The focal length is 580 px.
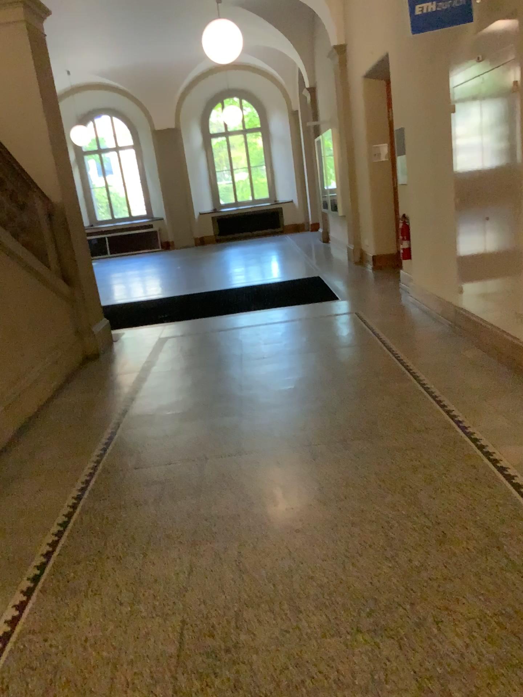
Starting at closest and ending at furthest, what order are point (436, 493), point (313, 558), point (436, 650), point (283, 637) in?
point (436, 650)
point (283, 637)
point (313, 558)
point (436, 493)

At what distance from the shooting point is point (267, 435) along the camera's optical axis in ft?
11.3

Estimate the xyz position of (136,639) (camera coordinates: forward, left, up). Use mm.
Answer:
(1976, 422, -1018)

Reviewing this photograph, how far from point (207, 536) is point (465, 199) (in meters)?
3.06

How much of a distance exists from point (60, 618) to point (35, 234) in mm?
3480

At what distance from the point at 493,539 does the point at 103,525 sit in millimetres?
1696

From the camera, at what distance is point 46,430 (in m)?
3.96

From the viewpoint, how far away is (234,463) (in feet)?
10.4

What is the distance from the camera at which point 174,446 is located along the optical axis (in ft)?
11.3

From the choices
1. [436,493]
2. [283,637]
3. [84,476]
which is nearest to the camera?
[283,637]

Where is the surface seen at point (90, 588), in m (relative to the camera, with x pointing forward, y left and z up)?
(2.28, 0.67, -0.97)

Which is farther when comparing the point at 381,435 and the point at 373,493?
the point at 381,435

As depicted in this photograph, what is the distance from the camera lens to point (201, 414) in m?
3.89

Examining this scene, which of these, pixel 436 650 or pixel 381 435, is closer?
pixel 436 650

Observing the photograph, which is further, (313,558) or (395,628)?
(313,558)

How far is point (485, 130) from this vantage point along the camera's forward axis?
3842mm

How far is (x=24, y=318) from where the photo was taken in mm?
4395

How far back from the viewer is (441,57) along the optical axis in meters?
4.19

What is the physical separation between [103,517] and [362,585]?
131 centimetres

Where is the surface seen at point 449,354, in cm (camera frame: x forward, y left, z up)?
(437, -142, -10)

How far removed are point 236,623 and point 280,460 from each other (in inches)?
46.9

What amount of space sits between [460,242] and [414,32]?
1.51 meters

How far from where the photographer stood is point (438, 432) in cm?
317
